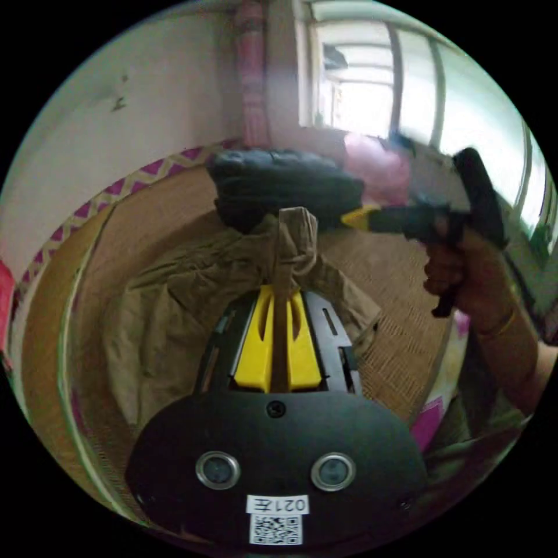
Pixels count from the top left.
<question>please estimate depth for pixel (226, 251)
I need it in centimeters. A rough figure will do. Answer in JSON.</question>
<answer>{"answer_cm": 41}</answer>
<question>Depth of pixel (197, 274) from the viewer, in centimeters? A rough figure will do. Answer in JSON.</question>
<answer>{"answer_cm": 36}</answer>
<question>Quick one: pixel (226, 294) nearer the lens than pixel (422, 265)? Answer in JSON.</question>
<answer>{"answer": true}</answer>
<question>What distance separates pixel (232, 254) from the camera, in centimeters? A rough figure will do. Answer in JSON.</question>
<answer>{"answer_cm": 41}</answer>
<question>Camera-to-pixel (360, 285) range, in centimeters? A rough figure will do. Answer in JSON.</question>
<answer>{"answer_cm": 35}</answer>
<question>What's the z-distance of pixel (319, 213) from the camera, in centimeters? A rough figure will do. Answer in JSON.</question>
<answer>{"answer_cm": 43}</answer>
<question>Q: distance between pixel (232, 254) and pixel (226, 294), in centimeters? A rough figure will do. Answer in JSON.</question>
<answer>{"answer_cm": 12}</answer>
